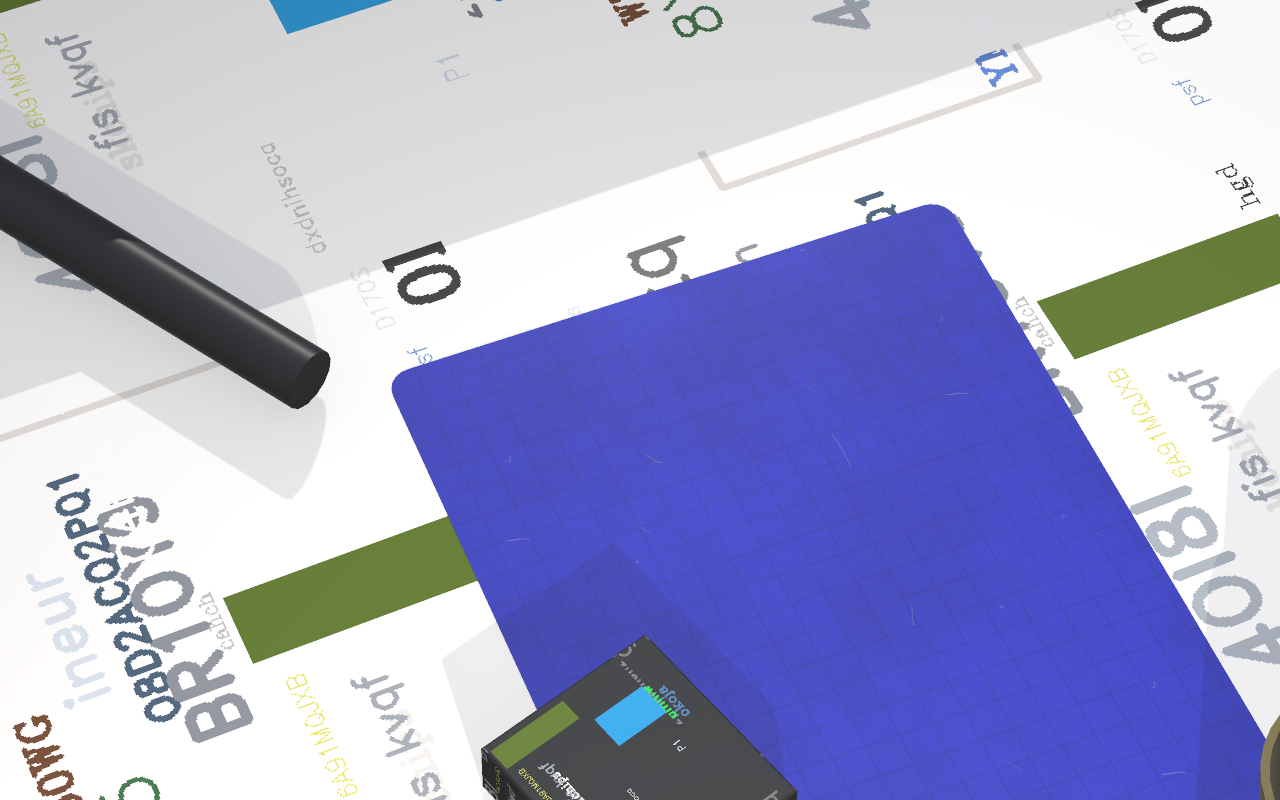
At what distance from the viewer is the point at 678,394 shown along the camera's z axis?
52.99 inches

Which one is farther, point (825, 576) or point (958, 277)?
point (958, 277)

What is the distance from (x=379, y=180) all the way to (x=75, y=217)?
0.12 m

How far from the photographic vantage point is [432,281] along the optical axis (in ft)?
4.52

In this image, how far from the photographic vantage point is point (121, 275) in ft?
4.42

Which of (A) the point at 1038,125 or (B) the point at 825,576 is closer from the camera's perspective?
(B) the point at 825,576

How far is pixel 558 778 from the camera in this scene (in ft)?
3.99

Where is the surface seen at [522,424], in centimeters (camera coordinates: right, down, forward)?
(-4.4, 0.9, 133.7)

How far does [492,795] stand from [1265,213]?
0.40 meters

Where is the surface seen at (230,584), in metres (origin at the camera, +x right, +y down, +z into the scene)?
(-0.150, 0.067, 1.293)

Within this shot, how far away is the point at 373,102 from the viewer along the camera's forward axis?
4.693ft

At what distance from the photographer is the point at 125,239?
1356mm

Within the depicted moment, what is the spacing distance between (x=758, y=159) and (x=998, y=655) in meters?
0.25

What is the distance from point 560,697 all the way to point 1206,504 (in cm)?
26.2

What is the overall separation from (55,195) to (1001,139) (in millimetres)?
377

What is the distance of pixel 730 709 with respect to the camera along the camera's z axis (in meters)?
1.26

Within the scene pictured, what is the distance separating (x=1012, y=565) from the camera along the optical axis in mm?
1302

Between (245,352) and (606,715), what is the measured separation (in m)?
0.21

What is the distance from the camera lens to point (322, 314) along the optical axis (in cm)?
136.7

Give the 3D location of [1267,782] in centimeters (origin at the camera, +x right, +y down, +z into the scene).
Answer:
(20.4, 12.4, 115.1)
